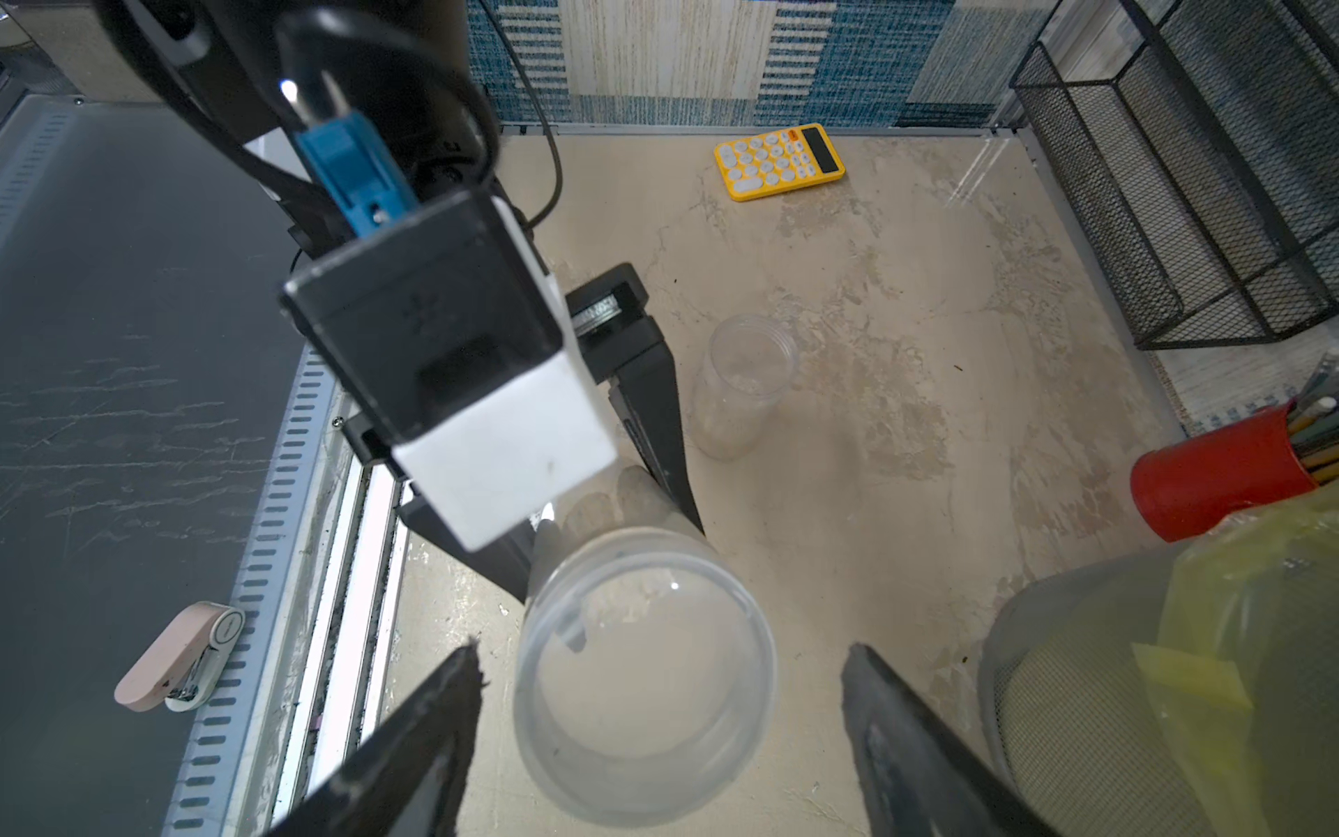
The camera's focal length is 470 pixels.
Compute the position of the yellow calculator relative to the camera in inches. Axis convention: x right, y down, z forward.
=> (5.5, -11.1, 22.1)
In inches, what is the displacement from the camera's optical center to the translucent lid? Use the axes x right, y down, z forward.
=> (-0.1, 1.7, 3.6)
